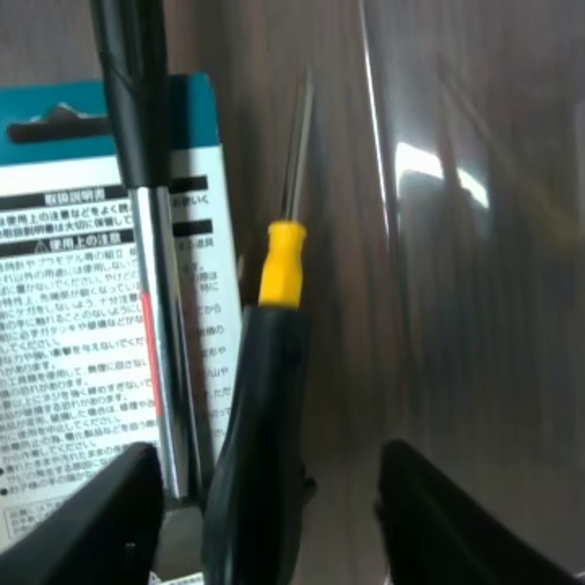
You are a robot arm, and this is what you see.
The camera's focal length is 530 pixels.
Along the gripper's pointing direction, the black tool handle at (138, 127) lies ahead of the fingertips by 5 centimetres.
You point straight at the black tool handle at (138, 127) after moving 3 centimetres left and 6 centimetres up.
